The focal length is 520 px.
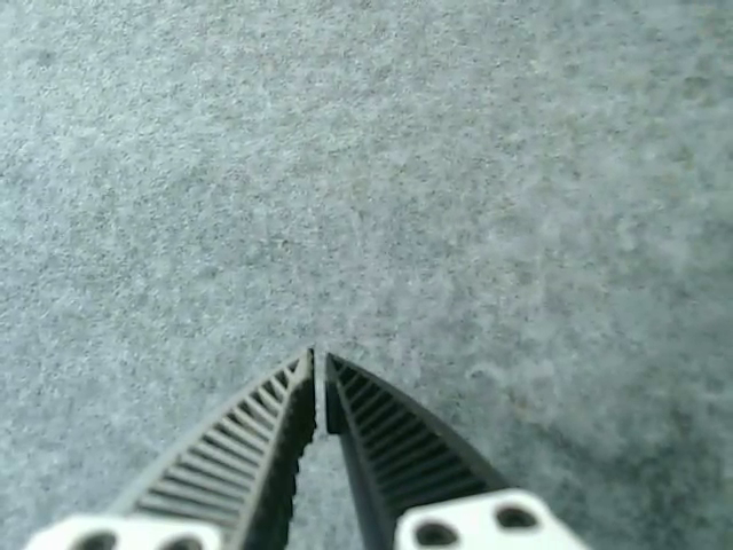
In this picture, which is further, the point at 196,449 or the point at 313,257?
the point at 313,257

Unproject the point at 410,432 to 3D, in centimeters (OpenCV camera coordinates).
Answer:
(0.8, 2.9, 9.8)

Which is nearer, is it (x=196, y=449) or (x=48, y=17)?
(x=196, y=449)

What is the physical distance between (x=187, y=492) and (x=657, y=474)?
125 mm

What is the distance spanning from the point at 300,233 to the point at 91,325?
0.090 meters

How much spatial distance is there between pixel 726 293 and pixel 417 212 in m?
0.099

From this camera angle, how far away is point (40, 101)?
25.4cm

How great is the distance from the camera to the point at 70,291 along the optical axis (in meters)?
0.209

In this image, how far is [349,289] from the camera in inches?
7.13

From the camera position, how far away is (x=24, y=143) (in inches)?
9.67

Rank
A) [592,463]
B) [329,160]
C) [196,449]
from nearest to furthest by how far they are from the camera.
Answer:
1. [196,449]
2. [592,463]
3. [329,160]

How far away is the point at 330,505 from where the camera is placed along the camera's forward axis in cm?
15.9

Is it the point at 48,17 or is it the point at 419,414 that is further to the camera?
the point at 48,17

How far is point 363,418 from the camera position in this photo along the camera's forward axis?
10.6cm

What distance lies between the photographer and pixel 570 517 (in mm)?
143

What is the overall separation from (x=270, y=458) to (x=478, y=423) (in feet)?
0.273

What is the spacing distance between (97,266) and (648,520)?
0.210 m

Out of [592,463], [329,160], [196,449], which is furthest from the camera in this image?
[329,160]

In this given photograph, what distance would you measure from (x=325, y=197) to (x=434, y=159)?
1.70 inches

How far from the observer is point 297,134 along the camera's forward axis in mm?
210

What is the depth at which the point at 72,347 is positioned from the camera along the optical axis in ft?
0.654

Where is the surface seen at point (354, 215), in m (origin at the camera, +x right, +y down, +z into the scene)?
(-0.004, -0.023, 0.190)

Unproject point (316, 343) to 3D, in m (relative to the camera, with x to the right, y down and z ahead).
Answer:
(-0.017, 0.022, 0.177)
